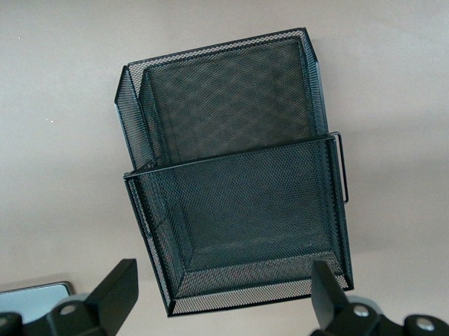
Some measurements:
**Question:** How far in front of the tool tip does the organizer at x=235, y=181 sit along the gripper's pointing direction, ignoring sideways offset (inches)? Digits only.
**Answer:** 13.1

